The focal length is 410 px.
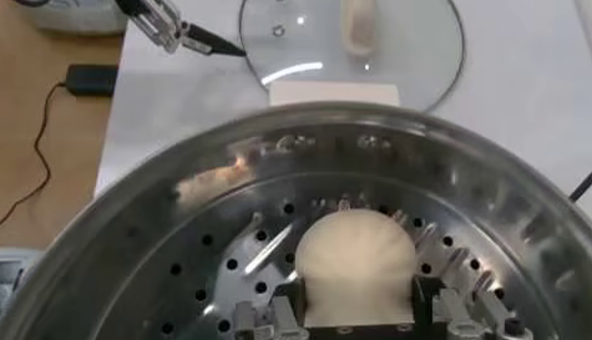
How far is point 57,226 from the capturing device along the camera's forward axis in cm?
123.0

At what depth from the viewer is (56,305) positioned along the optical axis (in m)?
0.19

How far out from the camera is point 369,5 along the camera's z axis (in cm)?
42.8

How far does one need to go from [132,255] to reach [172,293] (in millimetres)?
35

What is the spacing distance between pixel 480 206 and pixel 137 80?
1.324 feet

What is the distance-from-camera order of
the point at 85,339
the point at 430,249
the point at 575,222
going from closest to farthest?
the point at 575,222 < the point at 85,339 < the point at 430,249

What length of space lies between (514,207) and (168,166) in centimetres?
18.1

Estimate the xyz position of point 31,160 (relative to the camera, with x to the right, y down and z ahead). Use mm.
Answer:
(-785, -27, 1323)

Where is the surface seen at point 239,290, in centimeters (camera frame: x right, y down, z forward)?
(-3.3, 7.2, 24.8)

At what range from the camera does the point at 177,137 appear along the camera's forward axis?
463 mm

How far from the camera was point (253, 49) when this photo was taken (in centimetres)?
48.5

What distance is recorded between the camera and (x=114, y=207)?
19.3 cm

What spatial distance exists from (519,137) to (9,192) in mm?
1363

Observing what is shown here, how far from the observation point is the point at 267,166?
0.25 meters

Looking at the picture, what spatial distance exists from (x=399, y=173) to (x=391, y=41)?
0.913 feet

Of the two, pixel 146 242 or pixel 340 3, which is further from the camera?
pixel 340 3

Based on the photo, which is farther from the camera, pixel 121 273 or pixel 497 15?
pixel 497 15

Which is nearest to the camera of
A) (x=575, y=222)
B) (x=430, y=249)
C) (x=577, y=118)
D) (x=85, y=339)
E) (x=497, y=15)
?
(x=575, y=222)

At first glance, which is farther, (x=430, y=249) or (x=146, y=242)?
(x=430, y=249)

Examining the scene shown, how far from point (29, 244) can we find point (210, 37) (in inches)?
42.71

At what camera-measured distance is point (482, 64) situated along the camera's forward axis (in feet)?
1.53

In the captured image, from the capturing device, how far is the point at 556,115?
43.6cm

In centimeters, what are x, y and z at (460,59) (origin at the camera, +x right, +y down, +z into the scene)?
(19.0, -12.8, 46.4)
